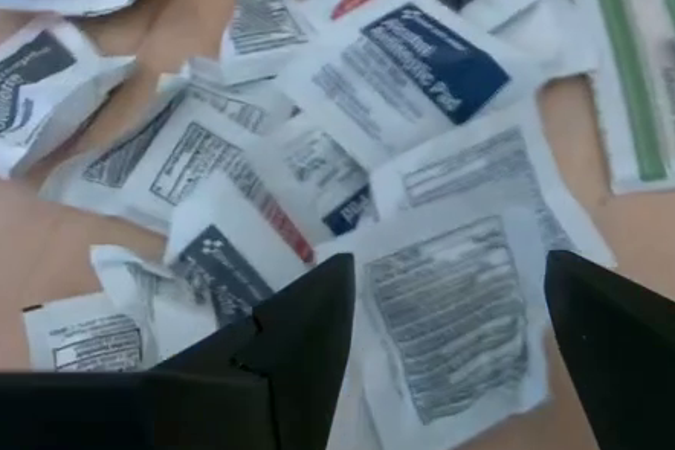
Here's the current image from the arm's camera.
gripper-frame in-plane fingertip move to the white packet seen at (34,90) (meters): left: 0.118; up: 0.031
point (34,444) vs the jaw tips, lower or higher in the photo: lower
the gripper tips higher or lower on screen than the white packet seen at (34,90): lower
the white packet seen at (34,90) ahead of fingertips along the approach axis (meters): 0.047
